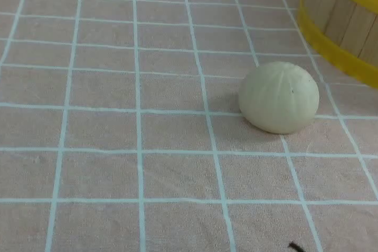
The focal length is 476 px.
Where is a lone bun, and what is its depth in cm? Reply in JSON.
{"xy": [279, 97], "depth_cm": 30.0}
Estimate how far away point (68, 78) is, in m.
0.337
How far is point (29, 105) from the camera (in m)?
0.313
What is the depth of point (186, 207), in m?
0.265
